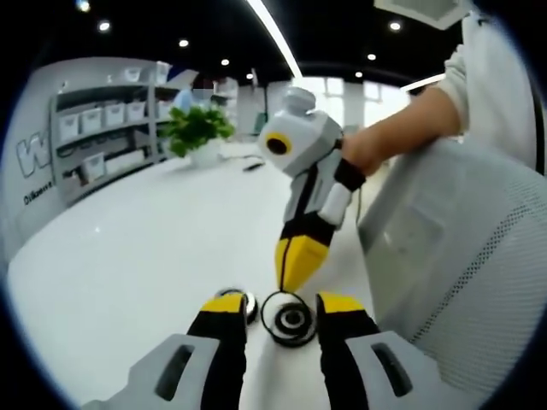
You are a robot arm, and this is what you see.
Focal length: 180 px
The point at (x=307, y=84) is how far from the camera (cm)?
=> That's 426.5cm.
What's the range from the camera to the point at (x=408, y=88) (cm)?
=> The camera is 340.2cm from the point at (x=408, y=88).
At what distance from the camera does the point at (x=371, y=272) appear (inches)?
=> Around 9.6in.
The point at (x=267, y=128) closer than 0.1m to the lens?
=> No.
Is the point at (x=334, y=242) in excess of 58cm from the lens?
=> No.
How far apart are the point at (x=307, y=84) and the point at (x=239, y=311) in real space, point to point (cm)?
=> My estimate is 559.4cm.
